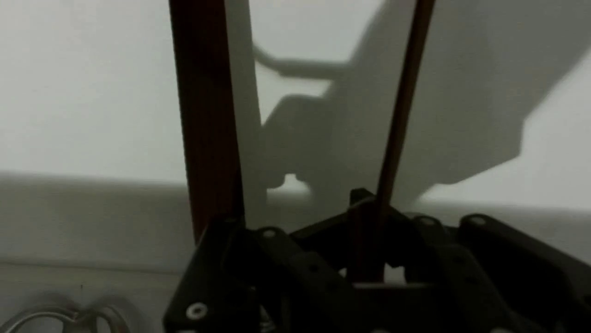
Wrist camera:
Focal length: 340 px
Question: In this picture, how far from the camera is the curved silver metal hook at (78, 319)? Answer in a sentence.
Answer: From the viewpoint of this photo, the curved silver metal hook at (78, 319) is 16.8 centimetres away.

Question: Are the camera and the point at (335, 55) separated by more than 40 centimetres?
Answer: no

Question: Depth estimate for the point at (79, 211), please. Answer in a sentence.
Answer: Seen from the camera, the point at (79, 211) lies at a depth of 19.1 centimetres.

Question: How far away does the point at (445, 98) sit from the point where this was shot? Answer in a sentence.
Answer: The point at (445, 98) sits 19.0 centimetres from the camera.

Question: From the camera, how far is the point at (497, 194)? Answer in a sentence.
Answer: The estimated depth of the point at (497, 194) from the camera is 19.2 centimetres.

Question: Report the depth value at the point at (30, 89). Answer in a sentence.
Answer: Along the camera's viewing axis, the point at (30, 89) is 18.9 centimetres out.

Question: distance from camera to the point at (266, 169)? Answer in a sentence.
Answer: Measured from the camera, the point at (266, 169) is 19.1 centimetres away.

